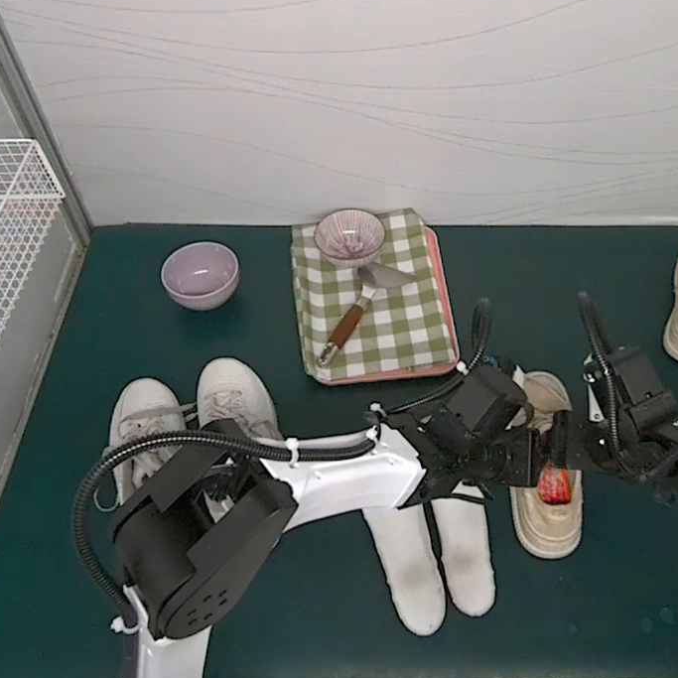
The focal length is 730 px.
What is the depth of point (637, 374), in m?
0.712
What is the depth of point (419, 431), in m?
0.703
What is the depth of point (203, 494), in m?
0.552
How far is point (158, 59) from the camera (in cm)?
101.6
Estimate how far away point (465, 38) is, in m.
1.008
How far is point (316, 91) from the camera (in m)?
1.072
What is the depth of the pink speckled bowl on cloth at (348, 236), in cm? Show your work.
Real span ≈ 11.9 cm
Edge pixels: (311, 236), (384, 236)
Span in pixels = 384 − 311 = 73 px
Distance = focal length × real span / span in pixels = 730 × 11.9 / 73 = 119.0 cm
